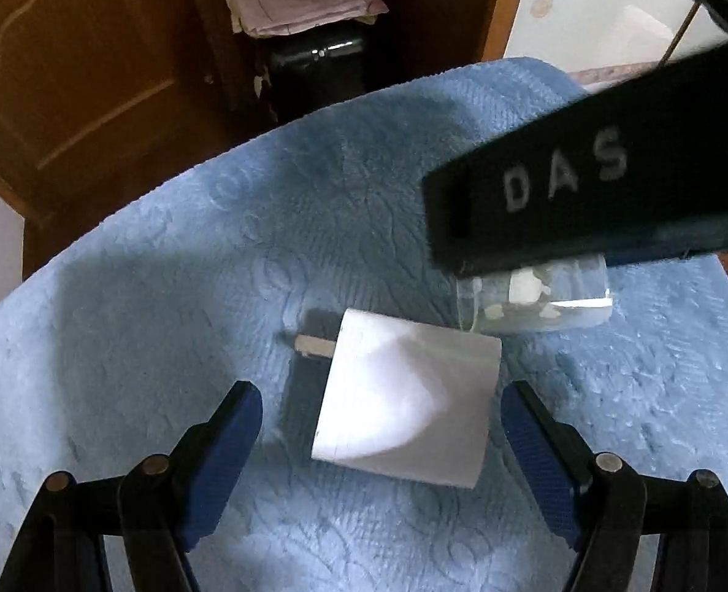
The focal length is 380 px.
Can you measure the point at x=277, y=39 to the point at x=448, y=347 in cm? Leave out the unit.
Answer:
68.1
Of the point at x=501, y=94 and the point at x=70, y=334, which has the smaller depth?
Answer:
point at x=70, y=334
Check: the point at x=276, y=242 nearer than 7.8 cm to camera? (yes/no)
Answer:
No
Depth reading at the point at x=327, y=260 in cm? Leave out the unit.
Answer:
16.2
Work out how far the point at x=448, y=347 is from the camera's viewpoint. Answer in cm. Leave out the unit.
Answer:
12.2
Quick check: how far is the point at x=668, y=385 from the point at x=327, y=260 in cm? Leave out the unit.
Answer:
17.9
